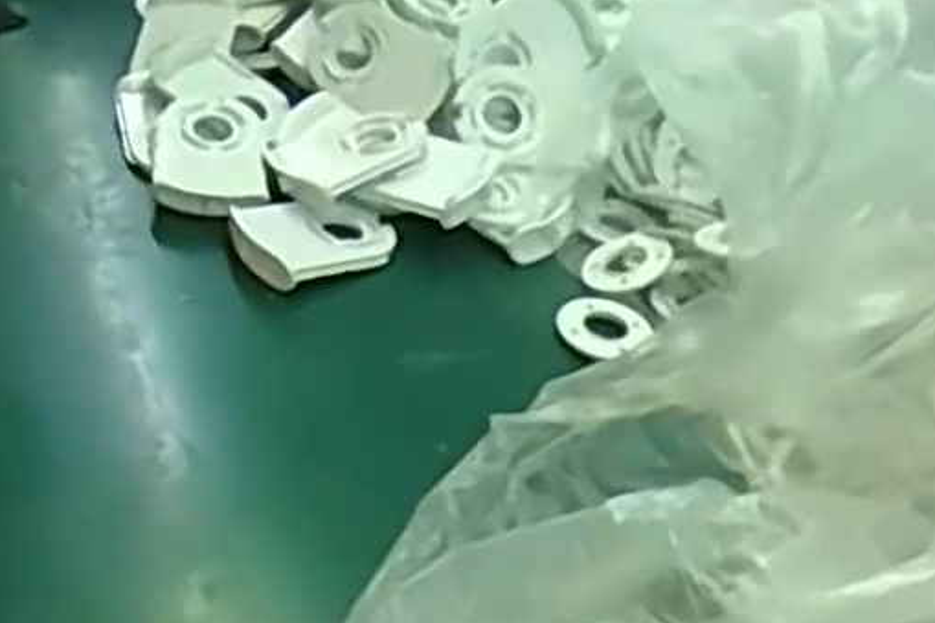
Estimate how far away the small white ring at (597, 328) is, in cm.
63.0
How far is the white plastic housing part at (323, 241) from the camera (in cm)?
65.5
